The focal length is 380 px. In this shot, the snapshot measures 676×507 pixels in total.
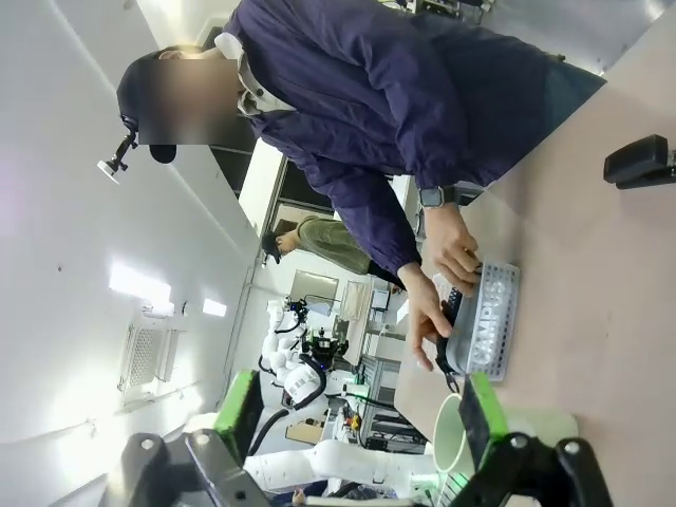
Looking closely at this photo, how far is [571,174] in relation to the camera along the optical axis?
480 mm

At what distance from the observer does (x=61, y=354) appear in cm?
178.8

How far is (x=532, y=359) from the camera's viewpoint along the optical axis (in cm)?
49.4

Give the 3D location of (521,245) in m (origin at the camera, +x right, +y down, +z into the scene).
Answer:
(0.321, -0.028, 0.617)

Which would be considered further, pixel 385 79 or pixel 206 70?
pixel 206 70

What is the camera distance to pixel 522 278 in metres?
0.589

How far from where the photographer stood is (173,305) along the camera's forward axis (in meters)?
3.406

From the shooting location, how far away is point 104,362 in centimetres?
227.3

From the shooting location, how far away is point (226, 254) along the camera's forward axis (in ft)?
15.564

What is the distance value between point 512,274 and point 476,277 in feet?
0.209

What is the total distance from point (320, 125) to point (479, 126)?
30.4 centimetres

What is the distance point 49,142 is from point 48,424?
5.169ft

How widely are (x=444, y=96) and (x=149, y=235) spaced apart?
2766 mm

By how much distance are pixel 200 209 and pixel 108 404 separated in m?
2.099

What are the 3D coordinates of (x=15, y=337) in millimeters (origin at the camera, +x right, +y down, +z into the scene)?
(-1609, 379, 1379)

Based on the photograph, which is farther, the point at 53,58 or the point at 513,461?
the point at 53,58

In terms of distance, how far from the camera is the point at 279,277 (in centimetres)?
531.3

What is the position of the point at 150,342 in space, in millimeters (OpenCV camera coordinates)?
(-1631, 706, 2988)

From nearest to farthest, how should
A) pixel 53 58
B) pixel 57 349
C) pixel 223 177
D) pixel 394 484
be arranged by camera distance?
pixel 394 484, pixel 53 58, pixel 57 349, pixel 223 177

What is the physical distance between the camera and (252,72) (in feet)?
2.123

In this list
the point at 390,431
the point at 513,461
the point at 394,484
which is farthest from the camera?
the point at 390,431

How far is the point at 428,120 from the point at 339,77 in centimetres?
19.0

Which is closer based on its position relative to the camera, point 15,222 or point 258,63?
point 258,63
